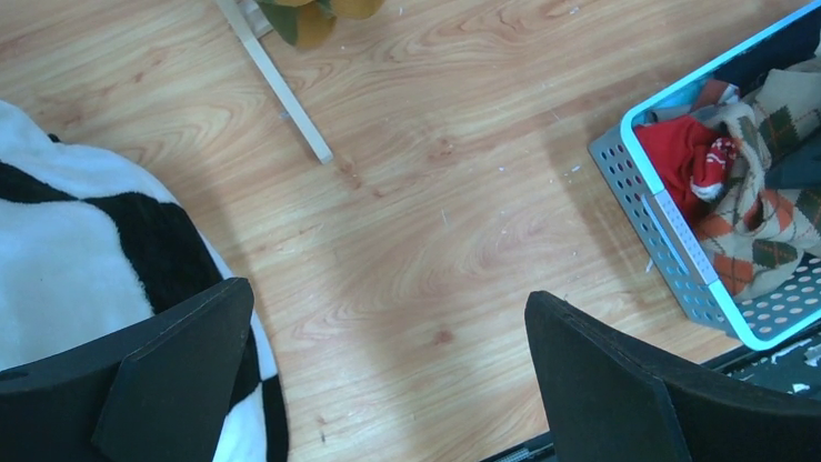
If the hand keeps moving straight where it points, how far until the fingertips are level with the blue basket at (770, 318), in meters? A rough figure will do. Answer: Roughly 0.12 m.
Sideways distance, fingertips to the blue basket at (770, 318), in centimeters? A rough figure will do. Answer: Right 31 cm.
